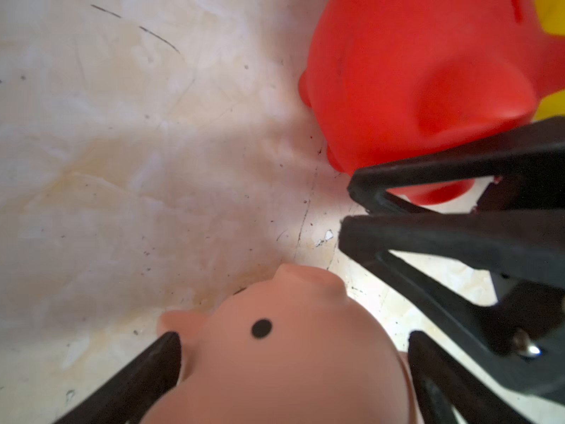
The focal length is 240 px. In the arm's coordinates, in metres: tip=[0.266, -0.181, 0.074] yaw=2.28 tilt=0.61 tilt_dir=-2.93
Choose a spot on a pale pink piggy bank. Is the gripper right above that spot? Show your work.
Pale pink piggy bank: pixel (292, 357)
Going straight down, the gripper lands at: (292, 344)
Gap right in the image: about -0.006 m
Gap up in the image: about 0.007 m (as if seen from straight overhead; perspective puts the point's pixel below the landing spot)
Image right, in the arm's axes = (cos(yaw), sin(yaw)) = (cos(2.28), sin(2.28)) = (-0.651, 0.759)
Image up, in the arm's axes = (-sin(yaw), cos(yaw)) = (-0.759, -0.651)
Move = gap right * image right + gap up * image up = -0.006 * (-0.651, 0.759) + 0.007 * (-0.759, -0.651) = (-0.001, -0.009) m
Target = tip + move = (0.266, -0.181) + (-0.001, -0.009) = (0.265, -0.190) m
Length of the move = sqrt((-0.001)^2 + (-0.009)^2) = 0.009 m
Lined up (within 0.02 m)? 0.009 < 0.02, so yes
